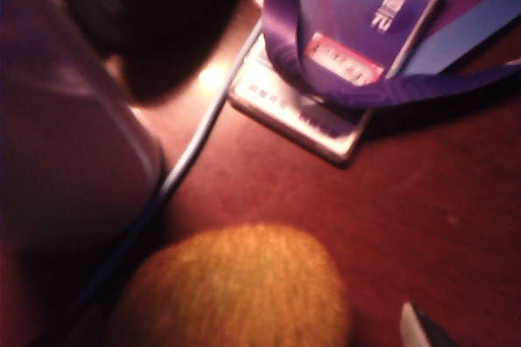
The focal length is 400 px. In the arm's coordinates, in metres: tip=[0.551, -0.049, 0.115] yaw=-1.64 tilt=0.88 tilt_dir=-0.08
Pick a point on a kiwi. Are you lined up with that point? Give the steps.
Kiwi: at (248, 291)
Going straight down, the gripper lands at: (250, 307)
Offset right in the picture ≈ -0.001 m
Offset up in the picture ≈ 0.004 m
Picture right, in the arm's axes = (cos(yaw), sin(yaw)) = (cos(-1.64), sin(-1.64)) = (-0.069, -0.998)
Picture up, in the arm's axes = (-sin(yaw), cos(yaw)) = (0.998, -0.069)
Move = offset right × picture right + offset up × picture up = -0.001 × (-0.069, -0.998) + 0.004 × (0.998, -0.069) = (0.004, 0.001) m
Target = tip + move = (0.551, -0.049) + (0.004, 0.001) = (0.555, -0.048) m
Length of the move = √(0.004² + 0.001²) = 0.004 m
Lined up (within 0.02 m)? 0.004 < 0.02, so yes
